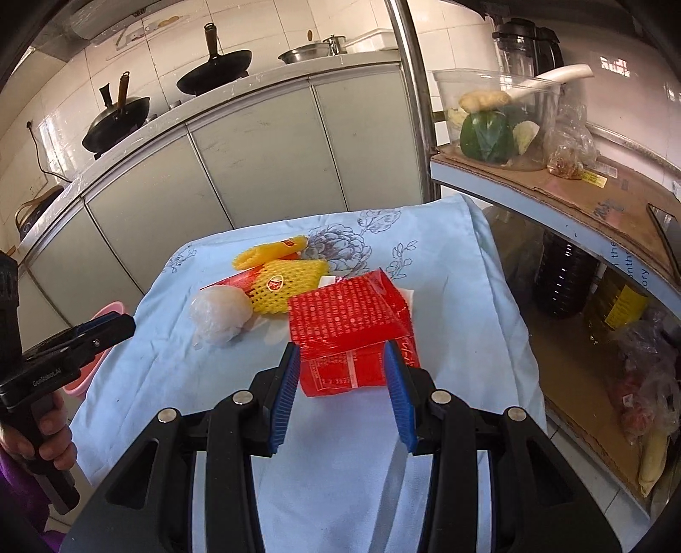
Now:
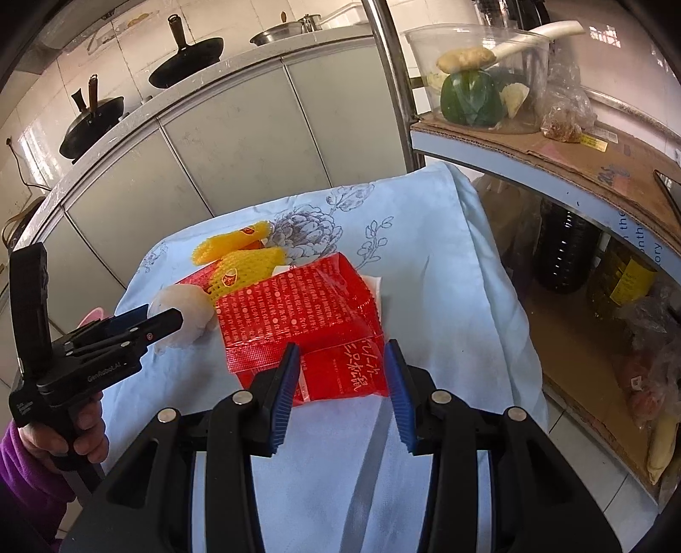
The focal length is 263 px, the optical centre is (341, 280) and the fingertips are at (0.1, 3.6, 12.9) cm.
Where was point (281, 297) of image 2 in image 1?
[343, 300]
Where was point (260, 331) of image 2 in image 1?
[324, 327]
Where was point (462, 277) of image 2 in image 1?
[475, 294]
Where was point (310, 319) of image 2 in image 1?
[365, 319]
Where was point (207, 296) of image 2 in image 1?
[248, 298]
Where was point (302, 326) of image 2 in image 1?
[359, 324]
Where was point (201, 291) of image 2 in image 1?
[243, 293]
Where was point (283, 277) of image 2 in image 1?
[344, 284]
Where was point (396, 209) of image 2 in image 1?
[419, 234]
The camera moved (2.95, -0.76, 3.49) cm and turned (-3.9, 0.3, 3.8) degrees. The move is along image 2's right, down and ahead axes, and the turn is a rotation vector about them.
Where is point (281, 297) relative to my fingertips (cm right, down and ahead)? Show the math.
Match in image 1: (343, 300)
Lens distortion: small
Corrected for the turn = (343, 300) rotated by (3.9, -0.3, -3.8) degrees = (342, 282)
Disparity in x = 342 - 281 = 61 px
Pixels from centre = 342 - 341 = 1 px
Depth = (focal length * move right - pixels from centre * move ahead) / disparity = (263 * 2.95 - 1 * 3.49) / 61 = (775.85 - 3.49) / 61 = 772.36 / 61 = 12.7 cm
Right of the camera = (x - centre x) * depth / focal length = (281 - 341) * 12.7 / 263 = -2.9 cm
Down from the camera = (y - centre y) * depth / focal length = (297 - 280) * 12.7 / 263 = 0.8 cm
From the fingertips = (right, down, depth) - fingertips = (-2.9, 0.8, 12.7) - (0.1, 3.6, 12.9) = (-3.0, -2.8, -0.2) cm
Between the fingers? no
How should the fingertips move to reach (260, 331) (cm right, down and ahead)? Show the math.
Match in image 1: (324, 327)
Lens distortion: too large to triangulate
Estimated depth ~ 12.6 cm
Right of the camera ~ -4.1 cm
Down from the camera ~ 2.5 cm
From the fingertips = (right, down, depth) - fingertips = (-4.1, 2.5, 12.6) - (0.1, 3.6, 12.9) = (-4.2, -1.1, -0.3) cm
Between the fingers? maybe
